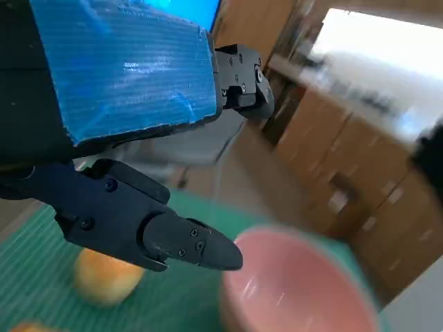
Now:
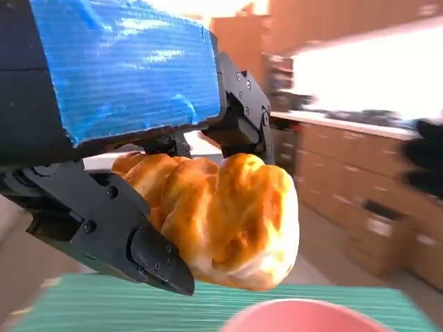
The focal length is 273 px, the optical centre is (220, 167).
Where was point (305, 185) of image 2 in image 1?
[287, 146]
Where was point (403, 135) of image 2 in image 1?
[391, 130]
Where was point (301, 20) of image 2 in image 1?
out of view
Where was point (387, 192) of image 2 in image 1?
[357, 175]
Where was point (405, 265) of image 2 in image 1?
[345, 236]
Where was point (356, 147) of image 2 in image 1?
[346, 126]
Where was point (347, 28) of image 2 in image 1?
out of view
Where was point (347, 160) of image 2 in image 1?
[334, 135]
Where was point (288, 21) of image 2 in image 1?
out of view
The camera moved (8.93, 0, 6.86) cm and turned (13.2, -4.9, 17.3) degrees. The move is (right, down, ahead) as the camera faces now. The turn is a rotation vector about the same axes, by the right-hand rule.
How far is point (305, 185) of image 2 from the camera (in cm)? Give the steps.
In image 1: (287, 146)
Lens distortion: small
Corrected for the turn = (287, 146) rotated by (-13.2, 4.9, -17.3) degrees = (312, 185)
Disparity in x = 312 - 305 = 7 px, too small to triangulate
Depth by eye ≈ 254.4 cm
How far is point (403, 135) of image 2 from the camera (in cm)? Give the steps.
In image 1: (391, 130)
Lens distortion: small
Corrected for the turn = (391, 130) rotated by (-13.2, 4.9, -17.3) degrees = (410, 138)
Disparity in x = 410 - 403 = 7 px, too small to triangulate
Depth by eye ≈ 168.3 cm
